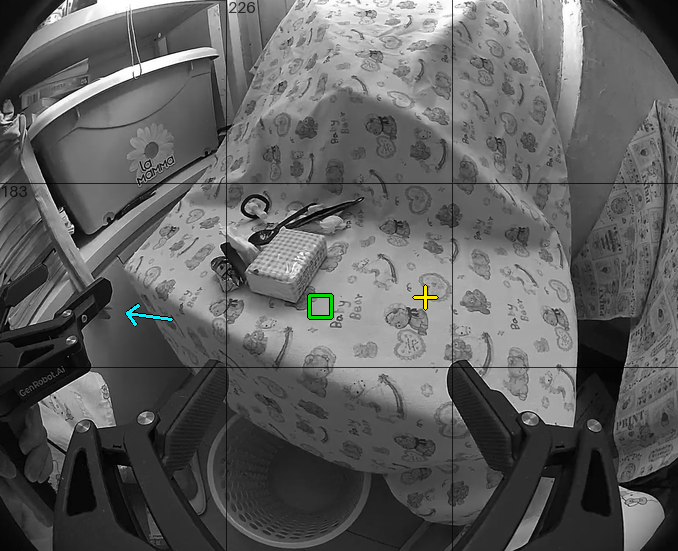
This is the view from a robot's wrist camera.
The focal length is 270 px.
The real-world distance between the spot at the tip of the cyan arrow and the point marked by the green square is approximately 43.6 cm.
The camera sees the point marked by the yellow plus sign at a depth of 23.3 cm.
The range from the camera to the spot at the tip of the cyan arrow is 39.5 cm.
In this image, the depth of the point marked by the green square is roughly 23.1 cm.
